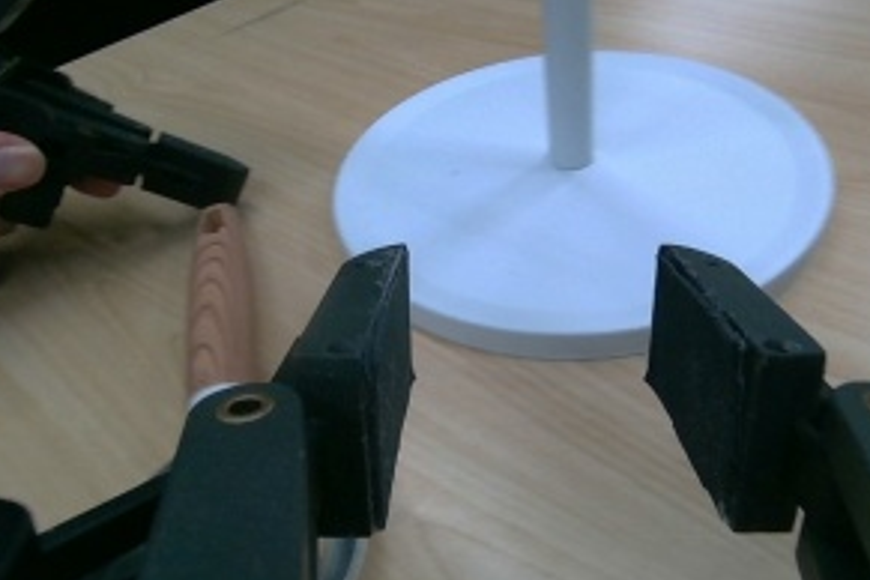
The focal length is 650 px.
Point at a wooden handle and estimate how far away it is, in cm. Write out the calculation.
Location: (219, 327)
Edges: (189, 300), (249, 300)
Apparent size = 249 - 189 = 60 px
Actual size ≈ 2.0 cm
Distance = focal length · actual size / apparent size = 650 · 2.0 / 60 = 21.7 cm
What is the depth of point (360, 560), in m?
0.168
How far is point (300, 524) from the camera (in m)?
0.054
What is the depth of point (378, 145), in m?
0.309
